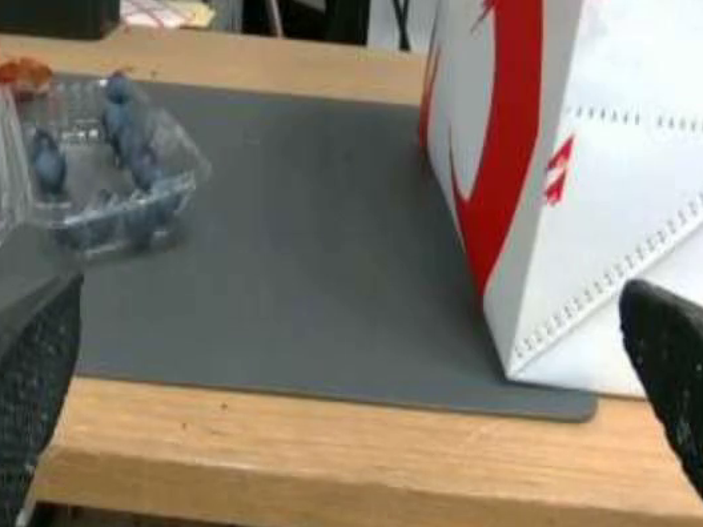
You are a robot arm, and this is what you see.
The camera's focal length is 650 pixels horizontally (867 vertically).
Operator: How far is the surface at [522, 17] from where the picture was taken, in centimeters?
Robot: 28.6 centimeters
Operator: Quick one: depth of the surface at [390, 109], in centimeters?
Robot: 62.3 centimeters
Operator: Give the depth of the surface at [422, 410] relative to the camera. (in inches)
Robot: 10.8 inches
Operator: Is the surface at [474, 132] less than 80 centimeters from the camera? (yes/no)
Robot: Yes
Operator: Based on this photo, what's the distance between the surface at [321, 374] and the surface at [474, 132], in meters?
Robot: 0.130 meters
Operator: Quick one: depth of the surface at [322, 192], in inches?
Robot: 17.5 inches
